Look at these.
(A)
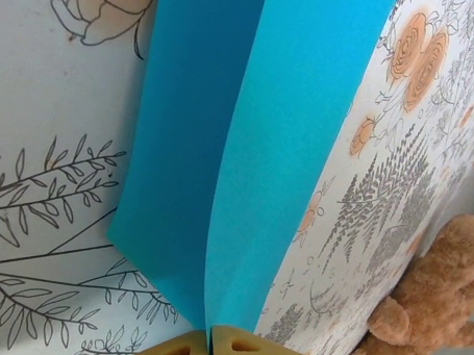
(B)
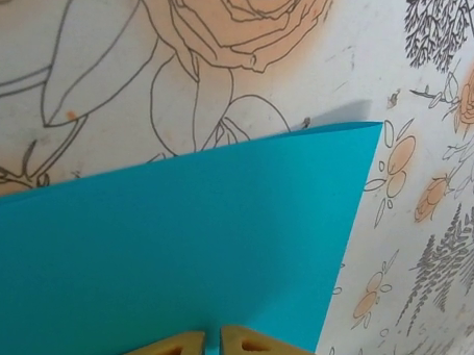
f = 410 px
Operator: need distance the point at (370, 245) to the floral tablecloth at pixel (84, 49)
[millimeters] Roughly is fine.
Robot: roughly 108 mm
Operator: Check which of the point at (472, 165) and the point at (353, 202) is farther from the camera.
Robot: the point at (472, 165)
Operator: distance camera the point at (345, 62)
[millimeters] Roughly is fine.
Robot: roughly 85 mm
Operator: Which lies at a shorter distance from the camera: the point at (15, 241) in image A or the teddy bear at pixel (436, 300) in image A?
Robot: the point at (15, 241) in image A
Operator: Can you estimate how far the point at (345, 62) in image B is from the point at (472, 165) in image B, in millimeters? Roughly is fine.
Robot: roughly 104 mm
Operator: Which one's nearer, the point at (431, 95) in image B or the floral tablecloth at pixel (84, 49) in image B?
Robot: the floral tablecloth at pixel (84, 49) in image B
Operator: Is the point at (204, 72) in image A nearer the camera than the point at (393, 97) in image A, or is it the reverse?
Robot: the point at (204, 72) in image A
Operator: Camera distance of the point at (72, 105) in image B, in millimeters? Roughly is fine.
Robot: roughly 52 mm
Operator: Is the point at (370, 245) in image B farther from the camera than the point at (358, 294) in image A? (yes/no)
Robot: no
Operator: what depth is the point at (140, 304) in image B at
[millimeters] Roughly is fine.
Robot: roughly 72 mm
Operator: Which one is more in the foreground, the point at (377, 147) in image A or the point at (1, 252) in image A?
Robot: the point at (1, 252) in image A
